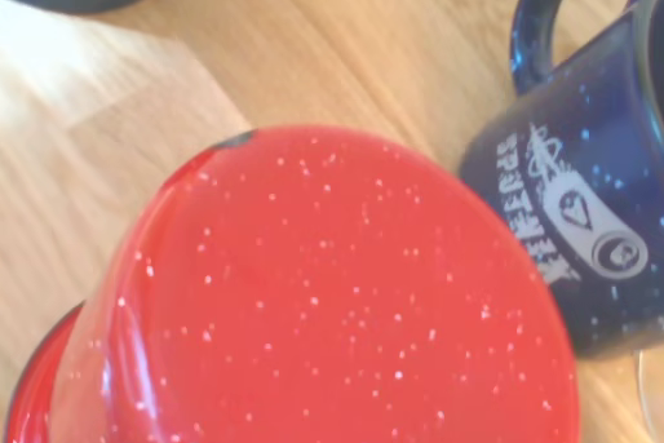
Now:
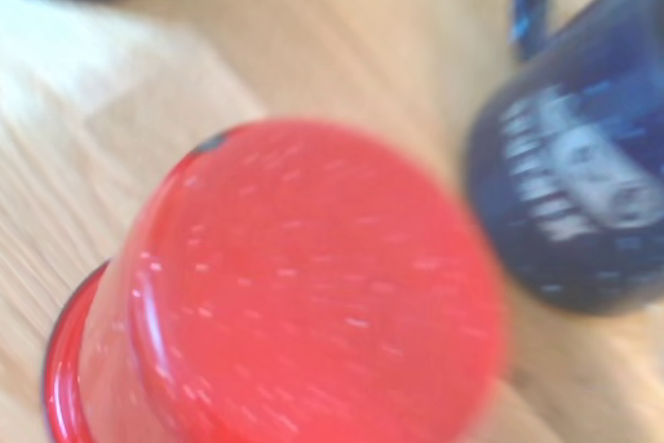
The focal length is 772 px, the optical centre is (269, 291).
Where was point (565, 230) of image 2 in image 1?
[552, 272]
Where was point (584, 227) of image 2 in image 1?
[571, 271]
